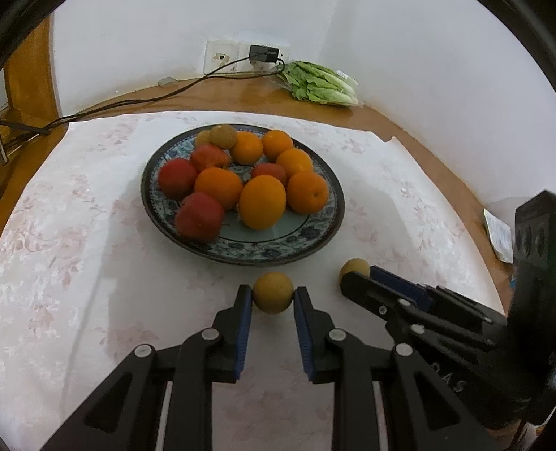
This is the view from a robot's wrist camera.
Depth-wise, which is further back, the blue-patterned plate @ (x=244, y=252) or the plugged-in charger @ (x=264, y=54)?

The plugged-in charger is further away.

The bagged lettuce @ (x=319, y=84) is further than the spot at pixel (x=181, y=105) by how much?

That's about 0.118 m.

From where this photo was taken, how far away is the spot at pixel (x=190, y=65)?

0.370 m.

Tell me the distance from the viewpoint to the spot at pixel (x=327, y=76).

The camera is 0.413 m from the spot at pixel (x=327, y=76).

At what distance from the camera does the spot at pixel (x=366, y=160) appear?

Depth: 0.292 m.

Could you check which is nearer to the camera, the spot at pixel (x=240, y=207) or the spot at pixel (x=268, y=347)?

I'd say the spot at pixel (x=268, y=347).

